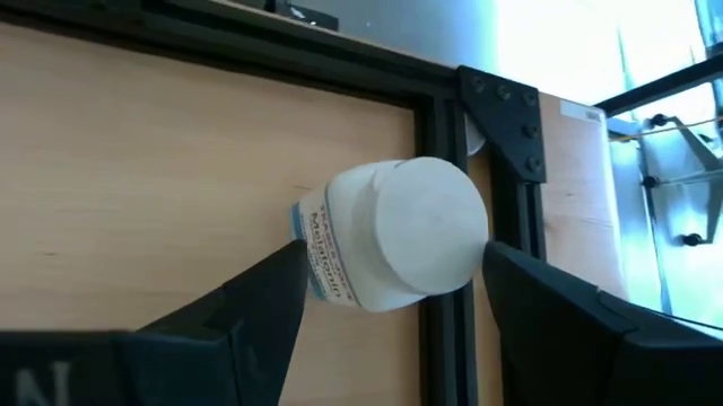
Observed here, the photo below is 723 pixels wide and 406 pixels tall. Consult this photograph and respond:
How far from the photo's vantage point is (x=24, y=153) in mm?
133

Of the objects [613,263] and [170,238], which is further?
[613,263]

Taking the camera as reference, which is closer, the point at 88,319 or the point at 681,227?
the point at 88,319

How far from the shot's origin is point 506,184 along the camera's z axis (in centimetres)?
21.5

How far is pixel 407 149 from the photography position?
206 millimetres

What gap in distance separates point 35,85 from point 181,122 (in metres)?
0.05

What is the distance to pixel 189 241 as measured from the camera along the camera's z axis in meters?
0.15

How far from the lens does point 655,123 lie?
192.4 cm

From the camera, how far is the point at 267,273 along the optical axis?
8.4 centimetres

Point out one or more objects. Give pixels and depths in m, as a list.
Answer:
- white medicine bottle [389,248]: 0.099 m

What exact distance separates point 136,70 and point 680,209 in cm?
252.4

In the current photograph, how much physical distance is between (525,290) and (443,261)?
0.03 metres

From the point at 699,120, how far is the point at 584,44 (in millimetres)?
866

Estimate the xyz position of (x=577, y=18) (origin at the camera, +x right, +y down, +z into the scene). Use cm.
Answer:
(106.5, -91.6, 180.6)

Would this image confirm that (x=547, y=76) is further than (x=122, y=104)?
Yes

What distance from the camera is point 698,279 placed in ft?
6.20

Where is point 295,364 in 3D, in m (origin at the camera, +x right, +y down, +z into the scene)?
(-0.030, 0.071, 0.161)

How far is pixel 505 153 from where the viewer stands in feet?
0.67
